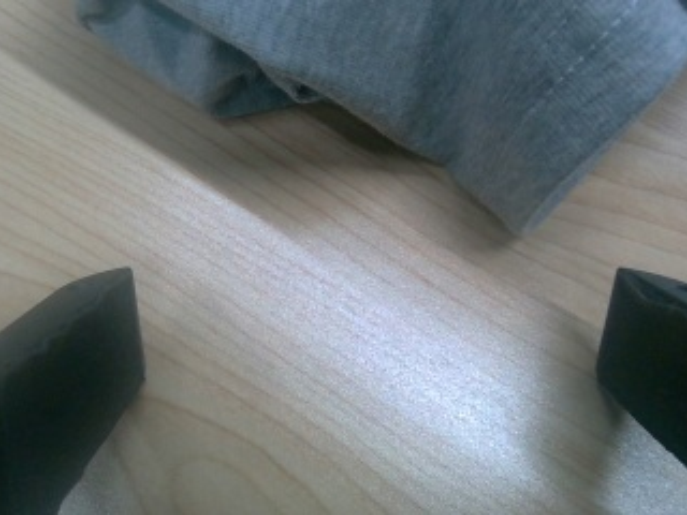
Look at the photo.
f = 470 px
Judging by eye, the surface at (65, 89) is 0.128 m from the camera.
Between the surface at (97, 241) and the surface at (69, 453), the nearer to the camera turns out to be the surface at (69, 453).
The estimated depth of the garment at (473, 86) from the camera is 0.096 m.
Along the camera's viewing axis, the surface at (604, 359) is 0.088 m out.
Measured from the camera, the surface at (668, 71) is 0.073 m away.
The surface at (314, 322) sits 0.101 m from the camera.
The camera is separated from the surface at (290, 438) by 0.091 m.
